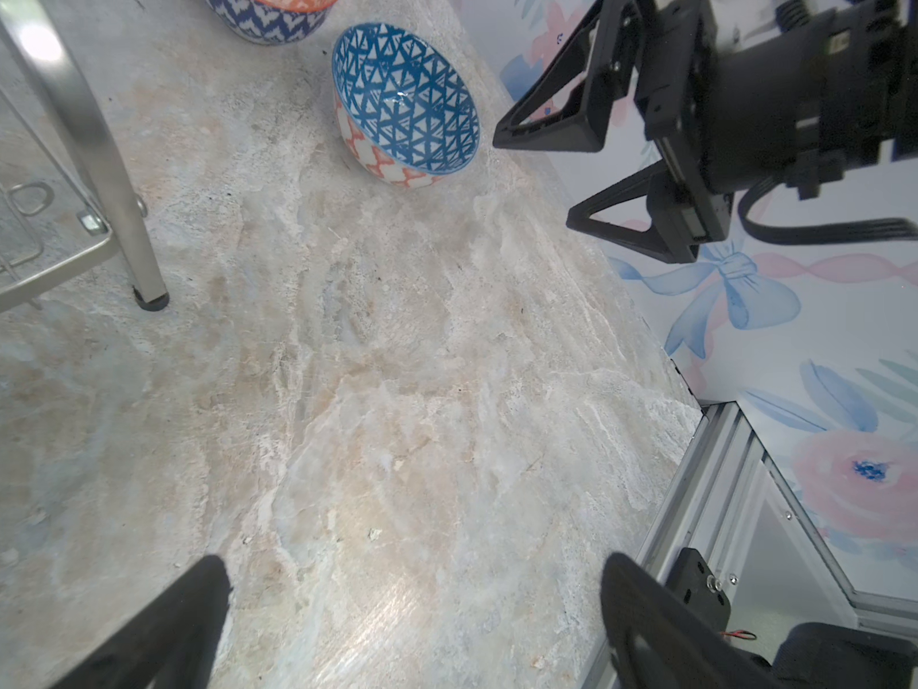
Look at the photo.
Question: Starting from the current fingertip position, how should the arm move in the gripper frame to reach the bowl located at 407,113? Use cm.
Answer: left: 0 cm, up: 11 cm, forward: 32 cm

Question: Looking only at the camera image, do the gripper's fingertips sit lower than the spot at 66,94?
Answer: yes

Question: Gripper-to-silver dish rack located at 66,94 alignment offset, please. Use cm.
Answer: left: 10 cm, up: 10 cm

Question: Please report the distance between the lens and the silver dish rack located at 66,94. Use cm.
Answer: approx. 11 cm

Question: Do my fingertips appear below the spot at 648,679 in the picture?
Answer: no

